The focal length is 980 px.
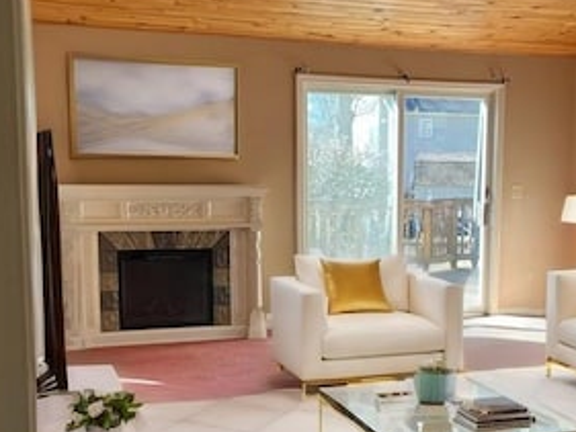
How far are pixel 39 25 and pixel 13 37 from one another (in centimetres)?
629

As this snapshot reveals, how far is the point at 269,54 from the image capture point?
295 inches

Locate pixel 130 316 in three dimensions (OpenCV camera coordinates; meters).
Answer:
(-1.13, 0.74, 7.34)

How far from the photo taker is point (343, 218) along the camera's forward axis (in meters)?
7.89

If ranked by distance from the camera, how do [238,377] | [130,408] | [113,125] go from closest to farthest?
[130,408] < [238,377] < [113,125]

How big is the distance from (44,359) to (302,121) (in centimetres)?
417

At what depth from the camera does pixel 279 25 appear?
7171 mm

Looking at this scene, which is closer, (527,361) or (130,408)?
(130,408)

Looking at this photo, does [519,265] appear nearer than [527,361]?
No

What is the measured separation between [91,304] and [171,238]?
0.72 meters

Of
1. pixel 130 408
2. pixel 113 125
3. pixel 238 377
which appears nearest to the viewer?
pixel 130 408

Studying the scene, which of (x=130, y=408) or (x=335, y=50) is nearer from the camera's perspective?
(x=130, y=408)

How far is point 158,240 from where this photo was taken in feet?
24.0

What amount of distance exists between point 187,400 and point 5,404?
15.2 ft

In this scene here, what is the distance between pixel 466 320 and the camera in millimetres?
7947

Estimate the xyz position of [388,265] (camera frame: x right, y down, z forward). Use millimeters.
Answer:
(636, 311, 6227)

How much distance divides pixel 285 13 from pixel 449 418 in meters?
3.72

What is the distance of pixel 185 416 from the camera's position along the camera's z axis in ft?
17.3

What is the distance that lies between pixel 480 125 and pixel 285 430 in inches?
157

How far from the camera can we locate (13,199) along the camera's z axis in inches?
42.6

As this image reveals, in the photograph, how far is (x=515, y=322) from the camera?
308 inches

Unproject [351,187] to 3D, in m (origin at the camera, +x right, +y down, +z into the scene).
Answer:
(0.51, -0.23, 7.88)

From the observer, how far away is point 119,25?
23.5 feet
